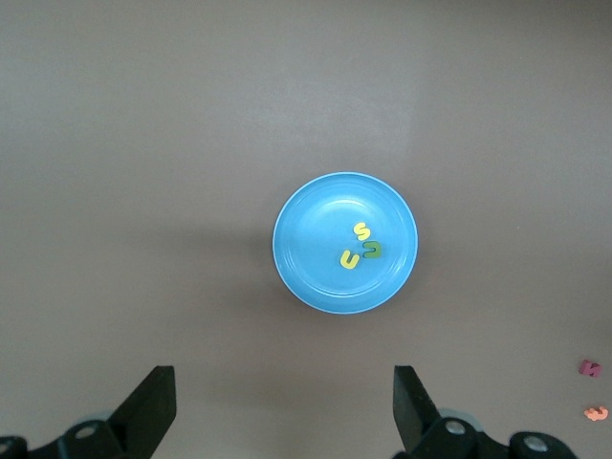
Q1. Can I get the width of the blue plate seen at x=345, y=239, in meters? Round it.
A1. about 0.20m

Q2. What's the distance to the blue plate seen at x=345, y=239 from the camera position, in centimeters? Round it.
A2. about 52cm

